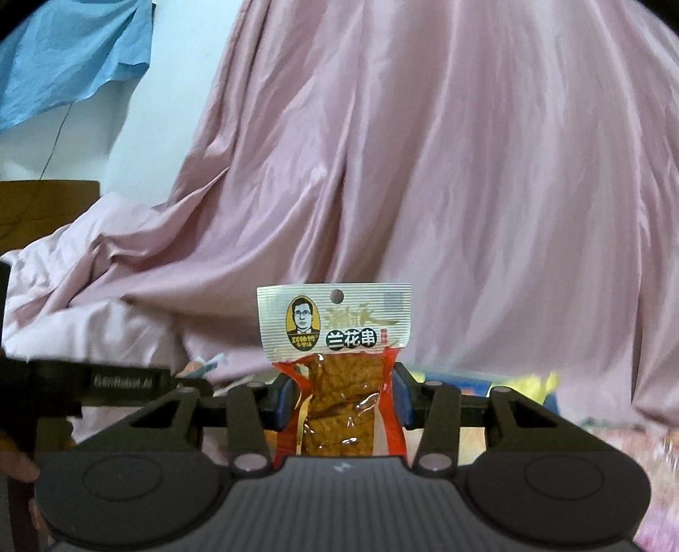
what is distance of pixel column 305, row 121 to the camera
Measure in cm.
Looks like 48.1 cm.
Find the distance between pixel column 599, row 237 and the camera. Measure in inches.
The camera is 13.5 in from pixel column 599, row 237.
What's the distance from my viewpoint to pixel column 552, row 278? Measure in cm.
Its depth is about 37.9 cm.
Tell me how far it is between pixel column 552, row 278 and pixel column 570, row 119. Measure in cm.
Around 23.7 cm.
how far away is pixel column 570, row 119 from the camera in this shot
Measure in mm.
I'd say 306 mm.
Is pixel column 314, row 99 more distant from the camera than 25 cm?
yes
